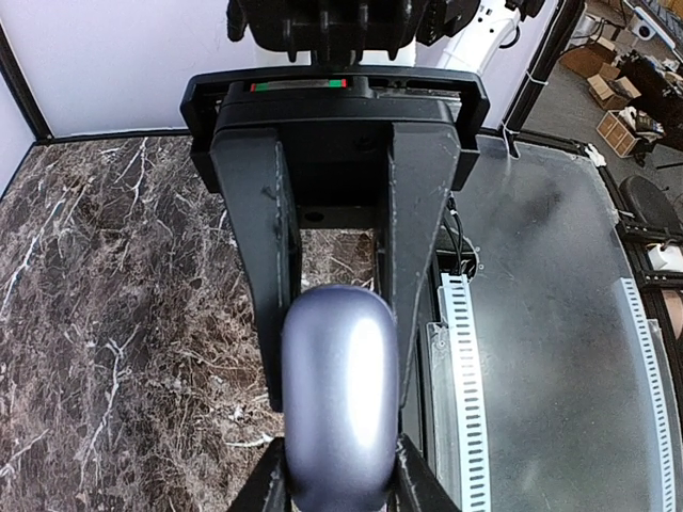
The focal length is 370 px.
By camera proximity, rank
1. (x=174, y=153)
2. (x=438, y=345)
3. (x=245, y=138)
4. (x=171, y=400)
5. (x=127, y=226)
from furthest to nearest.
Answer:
(x=174, y=153)
(x=127, y=226)
(x=438, y=345)
(x=171, y=400)
(x=245, y=138)

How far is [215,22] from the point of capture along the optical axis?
0.484 m

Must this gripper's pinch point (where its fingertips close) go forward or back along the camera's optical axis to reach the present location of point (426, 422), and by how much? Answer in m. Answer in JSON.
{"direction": "forward", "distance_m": 0.297}

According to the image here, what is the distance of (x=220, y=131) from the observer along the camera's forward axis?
0.097m

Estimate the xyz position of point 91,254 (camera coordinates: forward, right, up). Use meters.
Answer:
(0.464, -0.359, 0.004)

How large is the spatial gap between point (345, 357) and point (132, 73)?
2.316 feet

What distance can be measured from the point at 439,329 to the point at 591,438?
0.287 meters

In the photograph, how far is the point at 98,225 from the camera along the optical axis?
48.9 centimetres

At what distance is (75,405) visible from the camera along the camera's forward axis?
1.163ft

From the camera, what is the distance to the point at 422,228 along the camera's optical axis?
9.3 centimetres

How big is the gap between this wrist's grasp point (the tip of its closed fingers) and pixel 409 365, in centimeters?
3.1

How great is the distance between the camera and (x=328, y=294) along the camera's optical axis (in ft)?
0.266

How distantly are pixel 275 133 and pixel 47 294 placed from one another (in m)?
0.526

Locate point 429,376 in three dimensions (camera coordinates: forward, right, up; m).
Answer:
(0.418, 0.118, -0.144)

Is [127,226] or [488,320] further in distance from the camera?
[127,226]

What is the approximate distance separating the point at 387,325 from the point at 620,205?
82.3 cm

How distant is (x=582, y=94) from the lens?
240.1 cm

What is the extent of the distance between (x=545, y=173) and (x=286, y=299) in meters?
0.715

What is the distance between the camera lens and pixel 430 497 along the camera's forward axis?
61 mm

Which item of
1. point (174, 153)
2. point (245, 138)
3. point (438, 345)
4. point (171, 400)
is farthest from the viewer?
point (174, 153)

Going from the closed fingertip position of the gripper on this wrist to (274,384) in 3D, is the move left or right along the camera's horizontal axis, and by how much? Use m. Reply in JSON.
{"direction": "left", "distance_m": 0.018}

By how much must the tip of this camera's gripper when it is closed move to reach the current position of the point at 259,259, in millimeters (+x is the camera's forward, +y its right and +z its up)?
(0, -21, 53)

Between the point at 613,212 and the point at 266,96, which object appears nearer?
the point at 266,96

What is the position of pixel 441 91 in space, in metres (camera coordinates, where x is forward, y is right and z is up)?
(0.108, 0.036, 0.054)

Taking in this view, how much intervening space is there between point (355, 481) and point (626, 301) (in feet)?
2.192

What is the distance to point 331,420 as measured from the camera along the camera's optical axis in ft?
0.235
